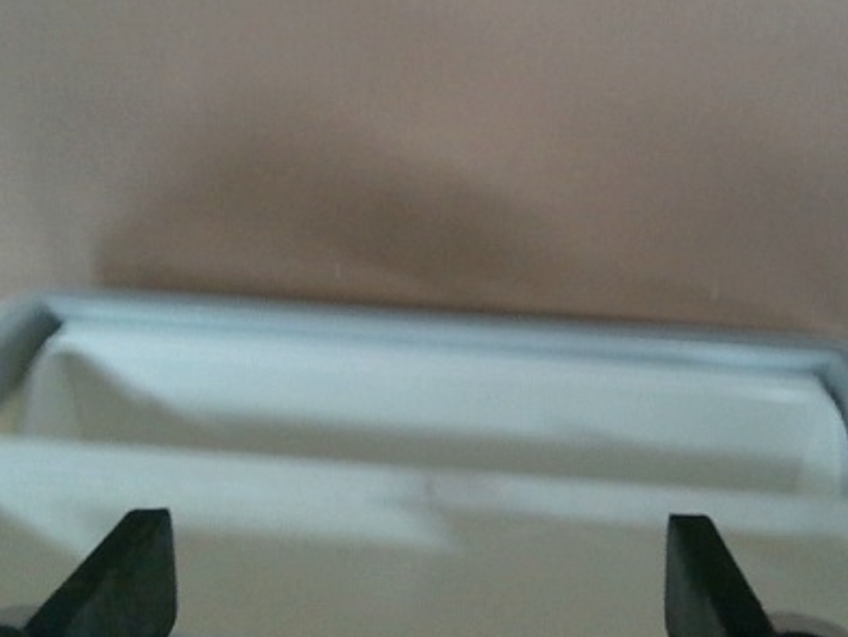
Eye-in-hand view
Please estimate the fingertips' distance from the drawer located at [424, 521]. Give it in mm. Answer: Approx. 37 mm.
